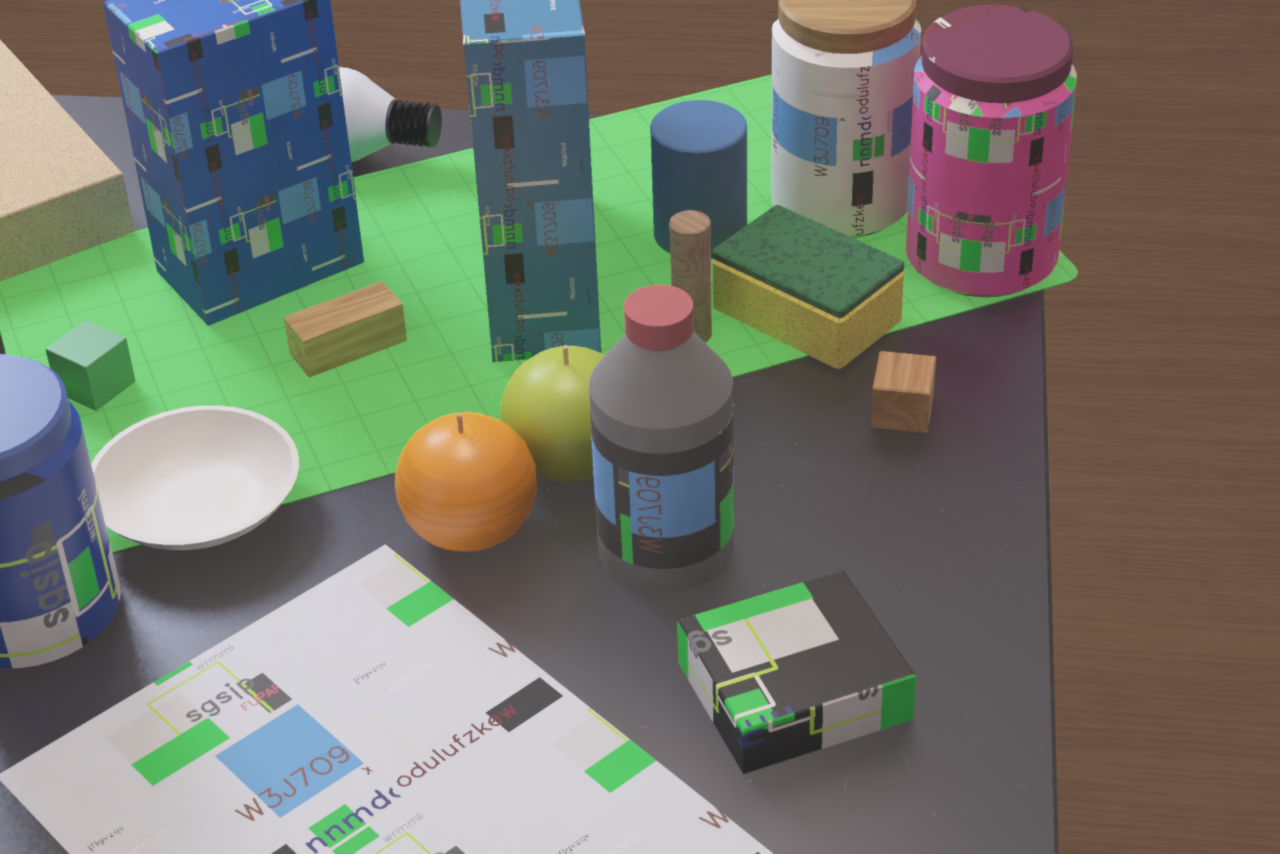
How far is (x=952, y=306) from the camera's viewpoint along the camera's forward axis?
48.91 inches

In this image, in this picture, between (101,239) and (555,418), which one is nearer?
(555,418)

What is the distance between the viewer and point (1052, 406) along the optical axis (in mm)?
2284

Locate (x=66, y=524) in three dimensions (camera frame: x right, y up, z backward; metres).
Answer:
(-0.248, -0.042, -1.017)

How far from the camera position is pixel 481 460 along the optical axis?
1071 mm

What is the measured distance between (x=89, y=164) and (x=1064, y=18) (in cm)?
178.9

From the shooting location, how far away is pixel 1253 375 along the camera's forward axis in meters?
2.31

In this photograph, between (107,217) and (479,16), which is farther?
(107,217)

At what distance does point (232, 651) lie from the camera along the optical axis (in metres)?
1.06

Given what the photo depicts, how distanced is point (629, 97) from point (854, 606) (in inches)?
69.95

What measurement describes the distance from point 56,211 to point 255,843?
1.483 feet

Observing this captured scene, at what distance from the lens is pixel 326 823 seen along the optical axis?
98.1 cm

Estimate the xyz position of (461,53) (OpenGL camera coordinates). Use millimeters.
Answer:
(-215, 450, -2832)

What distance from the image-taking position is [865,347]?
121.2 cm

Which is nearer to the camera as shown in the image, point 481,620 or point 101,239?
point 481,620

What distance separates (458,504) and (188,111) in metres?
0.26

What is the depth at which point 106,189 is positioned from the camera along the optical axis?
1.29 metres
